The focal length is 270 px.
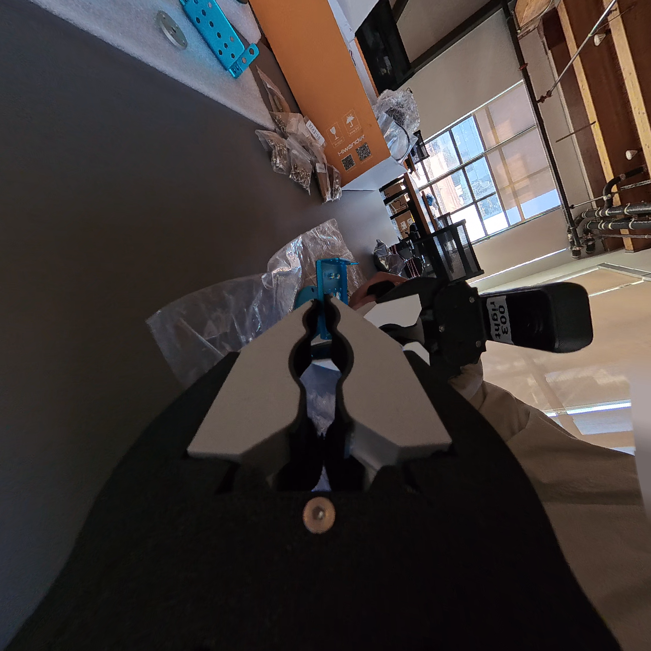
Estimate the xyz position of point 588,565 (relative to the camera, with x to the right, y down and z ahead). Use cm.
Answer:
(28.4, 25.9, 29.5)

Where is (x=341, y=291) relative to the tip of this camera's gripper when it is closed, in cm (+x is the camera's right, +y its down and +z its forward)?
(0.9, -0.5, 0.2)

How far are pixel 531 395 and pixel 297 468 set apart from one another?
3189 mm

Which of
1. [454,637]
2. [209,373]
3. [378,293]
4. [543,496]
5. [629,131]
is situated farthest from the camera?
[629,131]

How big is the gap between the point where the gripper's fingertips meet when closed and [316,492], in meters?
0.11

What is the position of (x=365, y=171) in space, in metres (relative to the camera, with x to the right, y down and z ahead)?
(0.056, -0.217, 0.384)

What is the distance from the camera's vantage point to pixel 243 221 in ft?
0.65

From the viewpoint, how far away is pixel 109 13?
148 millimetres

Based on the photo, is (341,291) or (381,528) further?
(341,291)

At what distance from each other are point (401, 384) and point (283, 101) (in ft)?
1.23

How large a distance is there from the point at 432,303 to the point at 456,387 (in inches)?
6.50

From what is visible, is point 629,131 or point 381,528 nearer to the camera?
point 381,528

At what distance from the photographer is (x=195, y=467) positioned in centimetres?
6.1

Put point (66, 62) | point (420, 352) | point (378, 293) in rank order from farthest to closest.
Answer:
point (378, 293) > point (420, 352) > point (66, 62)

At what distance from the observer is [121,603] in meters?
0.04

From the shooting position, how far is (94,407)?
95mm

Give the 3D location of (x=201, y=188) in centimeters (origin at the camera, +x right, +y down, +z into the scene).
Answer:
(-7.8, -8.7, 17.2)

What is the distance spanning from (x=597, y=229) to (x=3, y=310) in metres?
6.57

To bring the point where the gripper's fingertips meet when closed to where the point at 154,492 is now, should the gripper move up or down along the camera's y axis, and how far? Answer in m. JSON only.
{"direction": "down", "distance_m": 0.049}

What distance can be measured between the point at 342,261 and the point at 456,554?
0.426ft

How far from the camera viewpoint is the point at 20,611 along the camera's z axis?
0.229ft

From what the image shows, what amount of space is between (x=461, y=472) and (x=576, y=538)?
0.42 metres

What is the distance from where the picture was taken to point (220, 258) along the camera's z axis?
0.17 m

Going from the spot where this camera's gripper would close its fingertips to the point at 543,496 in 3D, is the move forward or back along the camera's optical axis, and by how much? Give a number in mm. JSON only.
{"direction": "forward", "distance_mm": 203}

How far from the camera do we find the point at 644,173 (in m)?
3.78

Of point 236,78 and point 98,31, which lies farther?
point 236,78

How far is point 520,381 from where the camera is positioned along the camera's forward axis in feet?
9.29
